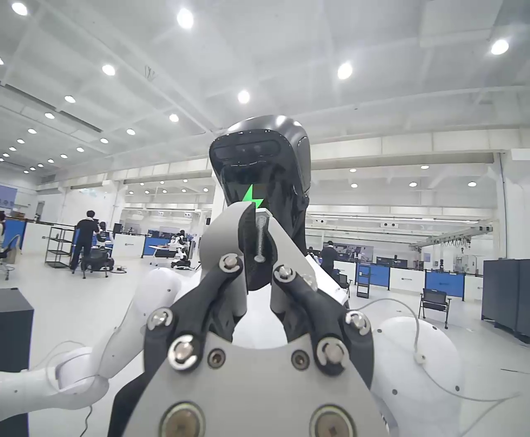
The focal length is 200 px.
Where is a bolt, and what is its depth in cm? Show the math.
Location: (262, 220)
Opposite edges: (259, 262), (261, 215)
Span in the image = sqrt((261 - 259)^2 + (262 - 215)^2) = 47 px
Real span ≈ 3.0 cm
Distance = focal length * real span / span in the image = 200 * 3.0 / 47 = 12.8 cm
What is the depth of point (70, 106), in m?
4.854
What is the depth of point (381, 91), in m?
3.938
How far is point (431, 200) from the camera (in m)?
6.209
